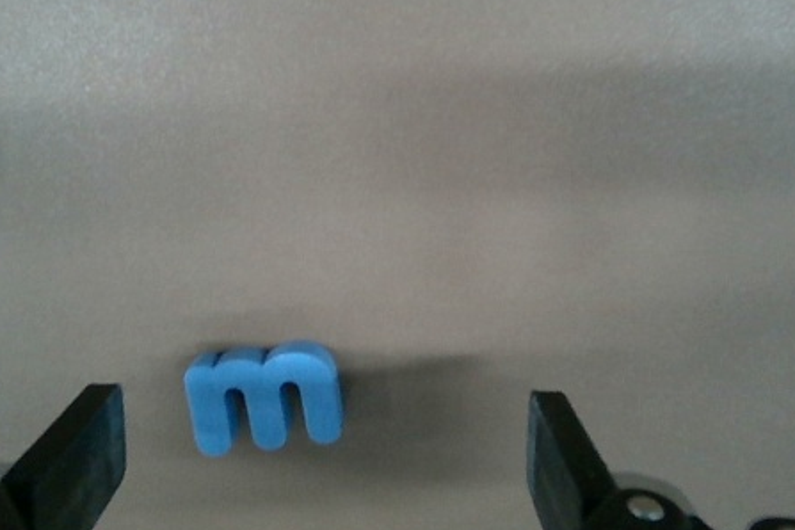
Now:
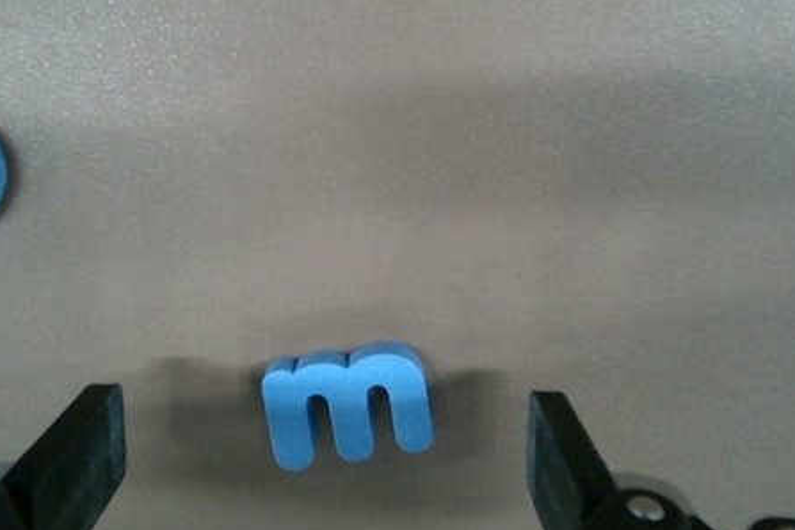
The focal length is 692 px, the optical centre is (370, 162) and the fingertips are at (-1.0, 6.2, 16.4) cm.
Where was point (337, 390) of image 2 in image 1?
[252, 384]
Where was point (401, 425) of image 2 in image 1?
[311, 419]
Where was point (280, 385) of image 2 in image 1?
[200, 378]
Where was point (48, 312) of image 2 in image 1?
out of view
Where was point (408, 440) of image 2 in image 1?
[318, 432]
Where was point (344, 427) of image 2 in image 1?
[259, 419]
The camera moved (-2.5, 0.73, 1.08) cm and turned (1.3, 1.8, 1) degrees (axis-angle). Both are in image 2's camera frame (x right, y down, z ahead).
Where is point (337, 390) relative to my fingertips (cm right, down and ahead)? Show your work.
Match in image 1: (252, 384)
Lens distortion: small
Corrected for the turn = (252, 384) rotated by (-1.3, -1.8, -1) degrees = (233, 405)
Parallax in x = 233 - 337 = -104 px
Pixels from centre = 233 - 370 = -137 px
Depth = (focal length × move right - pixels from centre × move ahead) / parallax = (692 × (-2.5) - (-137) × 1.08) / (-104) = (-1730 - (-147.96)) / (-104) = -1582.04 / (-104) = 15.2 cm
Right of the camera = (x - centre x) × depth / focal length = (337 - 370) × 15.2 / 692 = -0.7 cm
Down from the camera = (y - centre y) × depth / focal length = (390 - 162) × 15.2 / 692 = 5.0 cm
Offset = (right, down, depth) - fingertips = (-0.7, 5.0, 15.2) - (-1.0, 6.2, 16.4) = (0.3, -1.2, -1.2) cm
Between the fingers? maybe
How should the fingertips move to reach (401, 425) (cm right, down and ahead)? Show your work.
Match in image 1: (311, 419)
Lens distortion: small
Corrected for the turn = (311, 419) rotated by (-1.3, -1.8, -1) degrees = (293, 439)
Parallax in x = 293 - 401 = -108 px
Pixels from centre = 293 - 370 = -77 px
Depth = (focal length × move right - pixels from centre × move ahead) / parallax = (692 × (-2.5) - (-77) × 1.08) / (-108) = (-1730 - (-83.16)) / (-108) = -1646.84 / (-108) = 15.2 cm
Right of the camera = (x - centre x) × depth / focal length = (401 - 370) × 15.2 / 692 = 0.7 cm
Down from the camera = (y - centre y) × depth / focal length = (425 - 162) × 15.2 / 692 = 5.8 cm
Offset = (right, down, depth) - fingertips = (0.7, 5.8, 15.2) - (-1.0, 6.2, 16.4) = (1.7, -0.4, -1.2) cm
Between the fingers? yes
